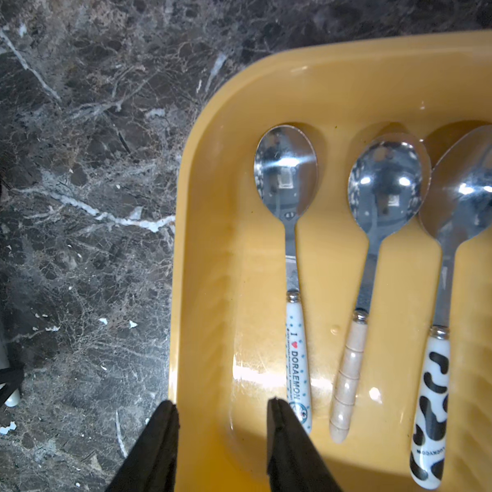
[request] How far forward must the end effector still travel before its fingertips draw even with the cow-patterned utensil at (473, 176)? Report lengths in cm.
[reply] About 7.1 cm along the axis.
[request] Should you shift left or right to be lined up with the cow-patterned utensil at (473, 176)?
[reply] Looks like right.
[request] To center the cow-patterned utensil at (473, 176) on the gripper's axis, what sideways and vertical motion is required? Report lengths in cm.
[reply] Shift 12.0 cm to the right and 5.9 cm up.
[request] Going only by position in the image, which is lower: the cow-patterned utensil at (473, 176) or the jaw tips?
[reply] The jaw tips are lower in the image.
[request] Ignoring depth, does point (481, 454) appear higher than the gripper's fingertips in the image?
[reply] No.
